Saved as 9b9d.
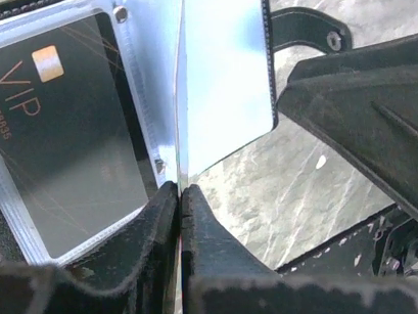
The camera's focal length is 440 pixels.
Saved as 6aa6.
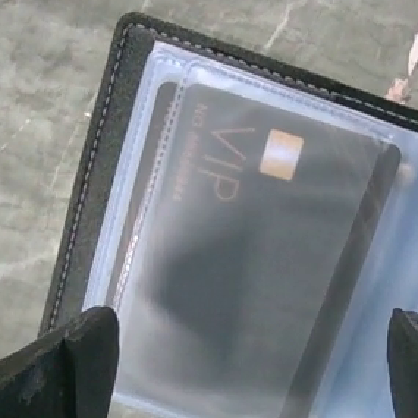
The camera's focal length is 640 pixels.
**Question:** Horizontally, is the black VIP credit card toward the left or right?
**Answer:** Right

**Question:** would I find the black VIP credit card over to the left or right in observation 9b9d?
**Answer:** Left

